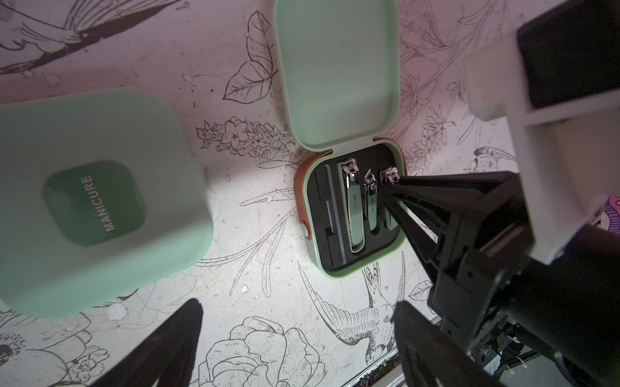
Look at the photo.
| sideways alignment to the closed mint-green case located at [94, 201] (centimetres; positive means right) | -11 |
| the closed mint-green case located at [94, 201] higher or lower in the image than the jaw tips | higher |
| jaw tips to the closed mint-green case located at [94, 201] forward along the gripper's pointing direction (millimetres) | 42 |
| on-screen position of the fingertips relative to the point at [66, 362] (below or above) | above |
